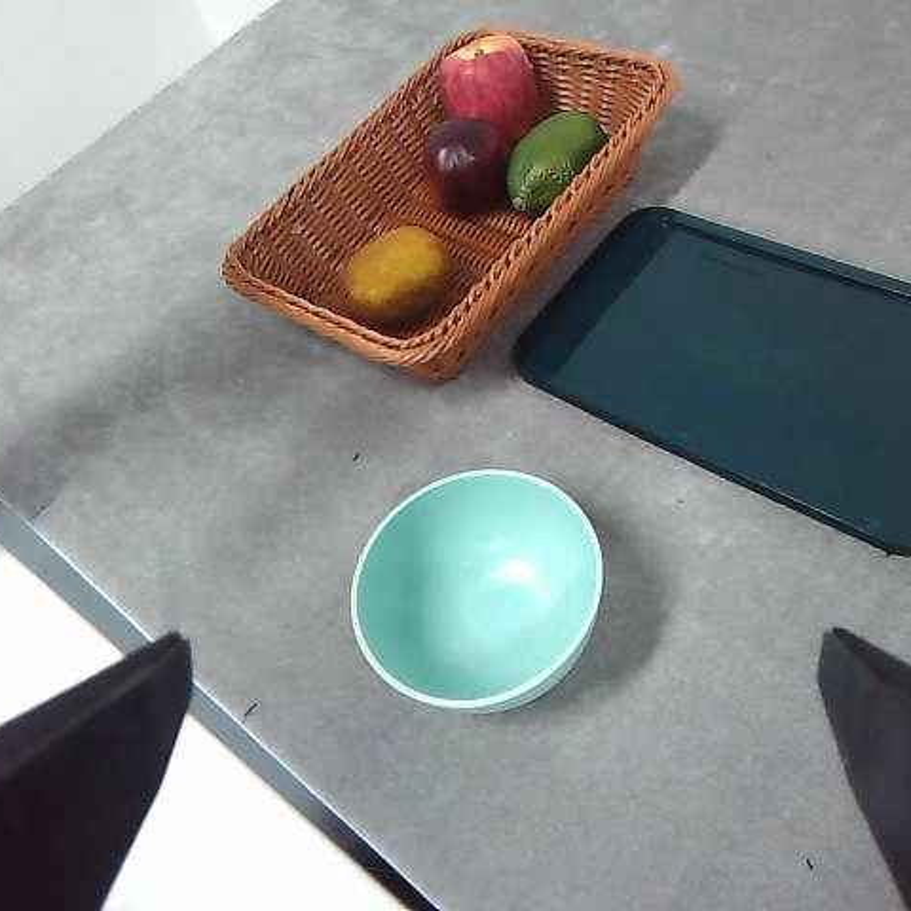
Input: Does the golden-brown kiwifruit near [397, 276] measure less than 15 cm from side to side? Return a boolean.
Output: True
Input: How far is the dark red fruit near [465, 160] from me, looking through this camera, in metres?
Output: Approximately 0.561 m.
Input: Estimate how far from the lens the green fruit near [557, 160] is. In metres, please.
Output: It's roughly 0.548 m from the lens.
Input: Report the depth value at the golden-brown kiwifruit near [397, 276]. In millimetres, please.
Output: Somewhere near 531 mm.
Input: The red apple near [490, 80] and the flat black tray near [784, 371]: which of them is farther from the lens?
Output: The red apple is further away.
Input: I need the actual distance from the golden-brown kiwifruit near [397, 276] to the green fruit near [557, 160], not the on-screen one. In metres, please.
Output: roughly 0.127 m
